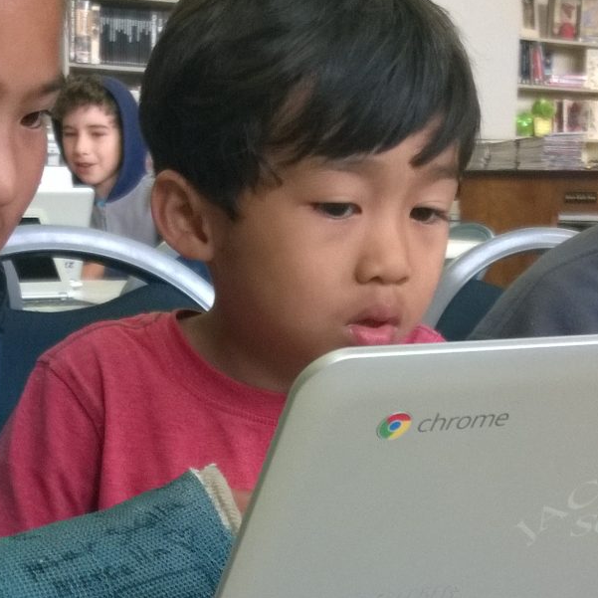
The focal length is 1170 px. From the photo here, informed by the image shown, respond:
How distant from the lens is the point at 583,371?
1.29 ft

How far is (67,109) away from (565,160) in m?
3.31

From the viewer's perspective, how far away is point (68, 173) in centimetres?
252

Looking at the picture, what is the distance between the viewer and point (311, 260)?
2.71 ft

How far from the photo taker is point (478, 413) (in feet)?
1.26

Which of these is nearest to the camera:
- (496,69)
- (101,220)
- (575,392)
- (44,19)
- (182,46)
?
(575,392)

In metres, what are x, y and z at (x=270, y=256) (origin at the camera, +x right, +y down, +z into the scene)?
(-0.02, -0.03, 0.85)

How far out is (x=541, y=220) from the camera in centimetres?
596

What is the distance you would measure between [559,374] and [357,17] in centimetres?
51

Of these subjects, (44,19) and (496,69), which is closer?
(44,19)

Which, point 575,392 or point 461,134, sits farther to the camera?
point 461,134

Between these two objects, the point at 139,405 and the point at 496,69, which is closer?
the point at 139,405

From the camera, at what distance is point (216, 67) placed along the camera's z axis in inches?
34.0

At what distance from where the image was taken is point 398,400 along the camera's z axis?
368 millimetres

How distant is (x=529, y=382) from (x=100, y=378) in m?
0.59

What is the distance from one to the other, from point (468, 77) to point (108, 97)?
9.99 ft

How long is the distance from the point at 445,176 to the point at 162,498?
1.27ft

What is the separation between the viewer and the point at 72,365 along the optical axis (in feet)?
3.07

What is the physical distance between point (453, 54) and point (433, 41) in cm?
2

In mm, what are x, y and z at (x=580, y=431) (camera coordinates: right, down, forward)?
(98, 46, 405)

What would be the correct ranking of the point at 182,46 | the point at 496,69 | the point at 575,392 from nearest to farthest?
the point at 575,392 < the point at 182,46 < the point at 496,69

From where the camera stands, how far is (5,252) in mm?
1138

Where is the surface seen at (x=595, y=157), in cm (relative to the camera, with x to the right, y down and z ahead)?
(185, -88, 734)
